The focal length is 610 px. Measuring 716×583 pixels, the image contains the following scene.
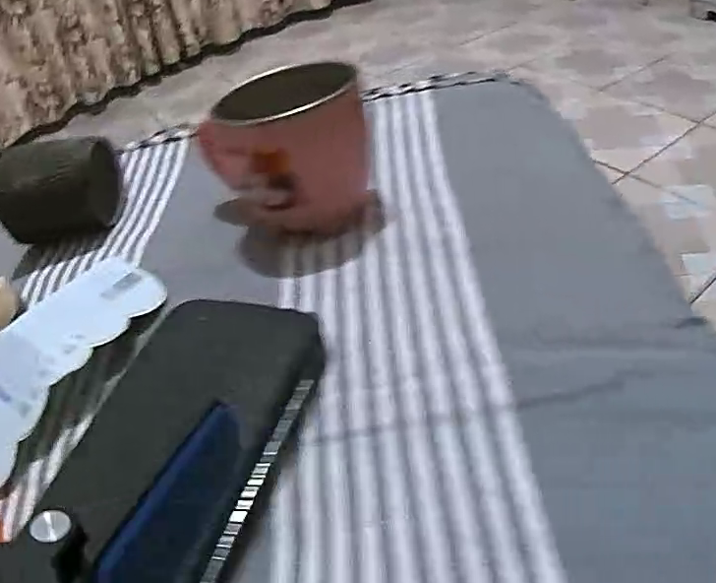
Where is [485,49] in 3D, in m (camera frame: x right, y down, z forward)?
(0.385, -0.759, 1.771)

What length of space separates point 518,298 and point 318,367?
0.274 ft

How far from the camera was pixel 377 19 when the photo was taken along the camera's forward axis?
89.12 inches

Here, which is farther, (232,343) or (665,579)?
(232,343)

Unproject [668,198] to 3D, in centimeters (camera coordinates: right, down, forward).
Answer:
(57.5, -16.8, 101.7)

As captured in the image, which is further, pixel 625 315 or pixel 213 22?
pixel 213 22

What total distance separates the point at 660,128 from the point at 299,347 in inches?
49.79

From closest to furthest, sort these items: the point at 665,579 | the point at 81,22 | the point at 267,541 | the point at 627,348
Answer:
the point at 665,579, the point at 267,541, the point at 627,348, the point at 81,22

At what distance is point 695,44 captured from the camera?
154.8 centimetres

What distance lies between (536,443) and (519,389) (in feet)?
0.077

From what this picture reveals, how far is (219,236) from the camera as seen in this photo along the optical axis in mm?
322

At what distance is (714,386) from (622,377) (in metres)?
0.033

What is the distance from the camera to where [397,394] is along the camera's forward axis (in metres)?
0.214

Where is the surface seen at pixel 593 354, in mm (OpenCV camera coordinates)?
(83, 24, 205)

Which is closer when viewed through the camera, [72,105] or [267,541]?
[267,541]

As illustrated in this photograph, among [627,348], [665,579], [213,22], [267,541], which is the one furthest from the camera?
[213,22]

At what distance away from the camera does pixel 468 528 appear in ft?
0.551

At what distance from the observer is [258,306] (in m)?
0.246

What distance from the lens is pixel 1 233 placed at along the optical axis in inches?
15.65

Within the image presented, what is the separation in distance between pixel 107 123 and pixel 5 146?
480 mm

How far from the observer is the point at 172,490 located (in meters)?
0.093

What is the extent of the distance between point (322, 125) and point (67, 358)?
5.97 inches

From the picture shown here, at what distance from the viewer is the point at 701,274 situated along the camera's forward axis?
0.857 m
